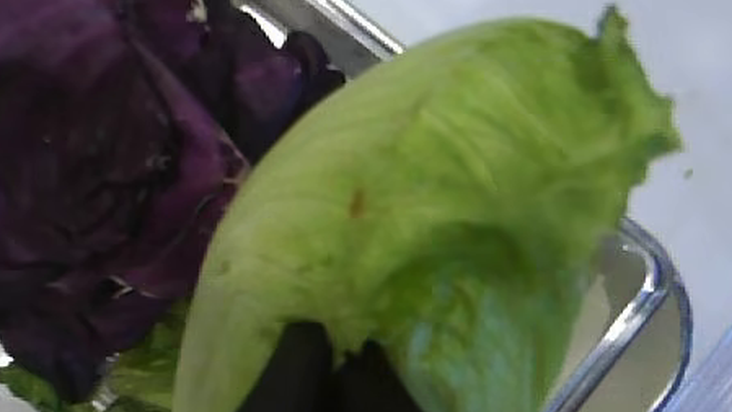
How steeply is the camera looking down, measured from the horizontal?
82 deg
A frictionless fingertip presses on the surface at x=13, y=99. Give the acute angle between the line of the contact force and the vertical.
19 deg
